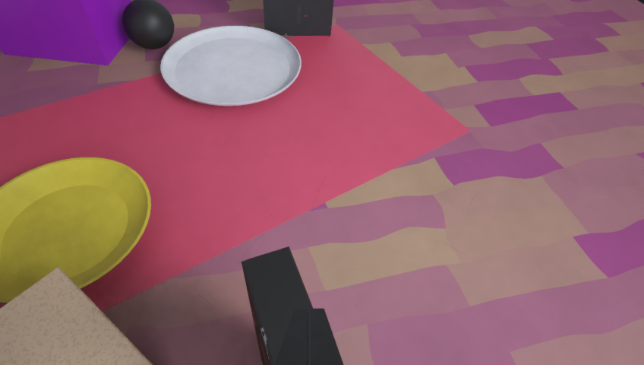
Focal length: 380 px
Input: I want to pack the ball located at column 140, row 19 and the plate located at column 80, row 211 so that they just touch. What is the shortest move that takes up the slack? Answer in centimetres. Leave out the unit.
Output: 18.1
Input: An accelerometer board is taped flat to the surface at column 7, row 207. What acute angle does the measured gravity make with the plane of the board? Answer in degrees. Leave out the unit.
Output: 58
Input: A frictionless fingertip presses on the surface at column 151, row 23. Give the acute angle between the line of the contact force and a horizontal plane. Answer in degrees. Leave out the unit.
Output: 26
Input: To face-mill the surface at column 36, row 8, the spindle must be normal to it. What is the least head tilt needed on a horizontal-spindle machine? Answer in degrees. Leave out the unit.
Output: 0
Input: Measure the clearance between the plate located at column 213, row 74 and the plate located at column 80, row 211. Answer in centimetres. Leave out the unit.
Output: 10.5
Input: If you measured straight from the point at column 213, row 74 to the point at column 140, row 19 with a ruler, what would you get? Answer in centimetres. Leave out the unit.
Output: 9.8
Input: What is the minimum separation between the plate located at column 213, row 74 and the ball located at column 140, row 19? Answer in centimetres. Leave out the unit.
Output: 0.8
